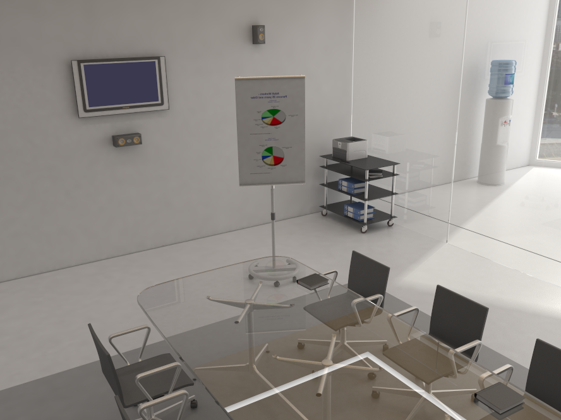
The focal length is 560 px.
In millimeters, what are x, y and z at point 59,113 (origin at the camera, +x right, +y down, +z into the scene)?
(-2306, -1012, 5848)

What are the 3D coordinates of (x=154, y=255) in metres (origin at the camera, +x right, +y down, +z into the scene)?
(-1.49, 0.54, 6.61)

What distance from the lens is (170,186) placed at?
6.73 m

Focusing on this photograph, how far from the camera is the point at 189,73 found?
6499 millimetres

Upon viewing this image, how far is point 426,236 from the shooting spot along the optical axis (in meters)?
7.05

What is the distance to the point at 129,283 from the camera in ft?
19.3

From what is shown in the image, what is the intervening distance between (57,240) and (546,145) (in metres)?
5.19

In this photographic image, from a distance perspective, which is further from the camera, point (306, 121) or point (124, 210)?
point (306, 121)

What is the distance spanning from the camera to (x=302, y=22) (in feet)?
23.4

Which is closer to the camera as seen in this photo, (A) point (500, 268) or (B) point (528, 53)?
(B) point (528, 53)

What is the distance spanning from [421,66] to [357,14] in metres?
1.36

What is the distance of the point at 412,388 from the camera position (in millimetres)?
2915

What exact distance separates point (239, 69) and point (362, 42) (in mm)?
1783

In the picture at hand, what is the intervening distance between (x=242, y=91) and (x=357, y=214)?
2.63 m

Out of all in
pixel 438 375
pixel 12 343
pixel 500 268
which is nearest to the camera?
pixel 438 375

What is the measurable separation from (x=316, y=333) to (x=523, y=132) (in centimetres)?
350

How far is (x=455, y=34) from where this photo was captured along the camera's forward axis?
617cm

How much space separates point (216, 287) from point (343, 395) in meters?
1.51

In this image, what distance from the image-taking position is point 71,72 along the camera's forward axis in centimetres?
581

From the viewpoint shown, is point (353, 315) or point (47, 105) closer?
point (353, 315)

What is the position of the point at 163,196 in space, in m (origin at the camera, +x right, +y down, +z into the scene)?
(-1.41, -0.16, 6.71)

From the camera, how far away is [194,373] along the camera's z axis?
307 cm

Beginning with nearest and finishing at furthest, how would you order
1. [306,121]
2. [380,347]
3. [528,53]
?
[380,347] → [528,53] → [306,121]
